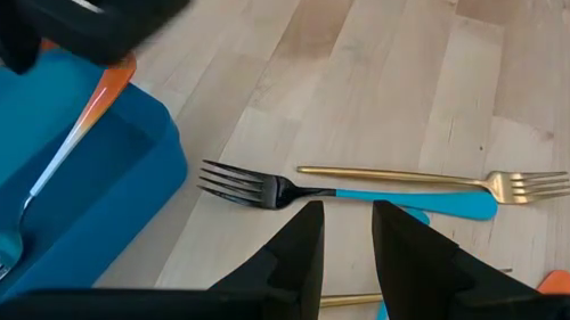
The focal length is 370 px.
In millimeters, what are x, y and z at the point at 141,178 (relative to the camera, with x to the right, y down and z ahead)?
(-84, 11, 225)

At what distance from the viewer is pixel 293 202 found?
0.855 feet

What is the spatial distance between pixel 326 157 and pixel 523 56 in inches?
7.76

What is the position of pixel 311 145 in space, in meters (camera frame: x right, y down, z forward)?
(0.021, -0.011, 0.279)

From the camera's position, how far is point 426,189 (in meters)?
0.257

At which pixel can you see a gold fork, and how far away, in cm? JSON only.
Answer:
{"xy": [434, 177], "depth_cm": 25.7}

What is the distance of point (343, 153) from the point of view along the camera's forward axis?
0.899ft

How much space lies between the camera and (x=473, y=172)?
260 mm

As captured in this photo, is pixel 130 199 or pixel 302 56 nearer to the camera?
pixel 130 199

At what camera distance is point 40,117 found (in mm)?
283

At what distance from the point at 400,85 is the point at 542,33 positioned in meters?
0.146

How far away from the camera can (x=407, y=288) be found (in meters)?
0.075

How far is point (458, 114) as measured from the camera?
28.1cm

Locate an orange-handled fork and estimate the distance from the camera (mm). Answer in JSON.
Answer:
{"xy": [53, 164], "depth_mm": 251}

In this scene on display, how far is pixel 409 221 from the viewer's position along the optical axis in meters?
0.088

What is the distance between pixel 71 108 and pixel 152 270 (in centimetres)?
14.4

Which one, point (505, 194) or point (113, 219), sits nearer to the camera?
point (113, 219)

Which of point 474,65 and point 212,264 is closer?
point 212,264

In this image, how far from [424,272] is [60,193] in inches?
10.99

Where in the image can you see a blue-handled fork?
(400, 200)
